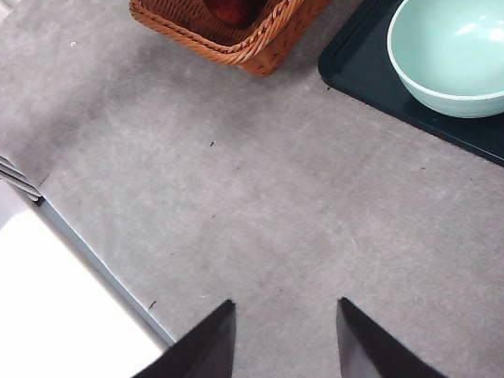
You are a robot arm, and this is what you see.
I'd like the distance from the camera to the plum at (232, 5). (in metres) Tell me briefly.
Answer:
The camera is separated from the plum at (232, 5) by 0.408 m.
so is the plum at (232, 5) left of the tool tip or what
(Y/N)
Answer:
Y
